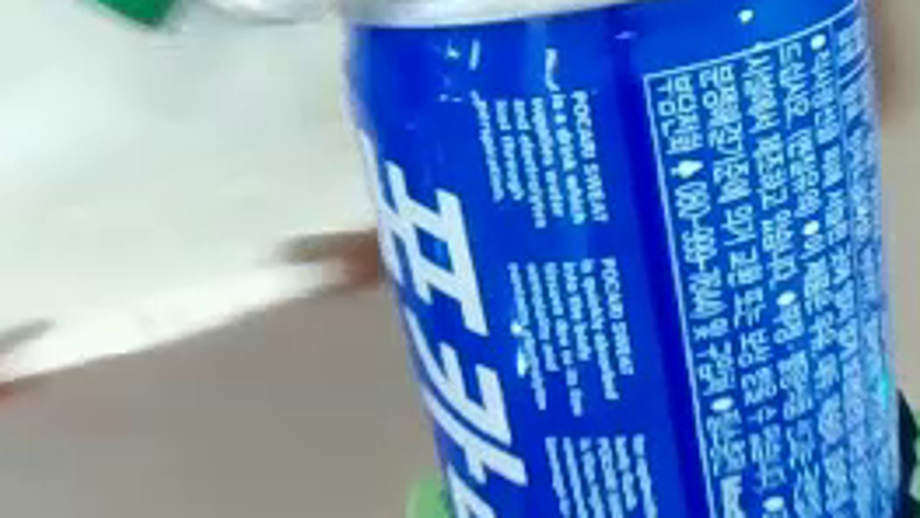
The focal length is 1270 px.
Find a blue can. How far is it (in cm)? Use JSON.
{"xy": [638, 449], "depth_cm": 10.9}
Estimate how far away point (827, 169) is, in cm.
11.0
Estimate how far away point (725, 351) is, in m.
0.108
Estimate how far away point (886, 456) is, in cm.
12.3
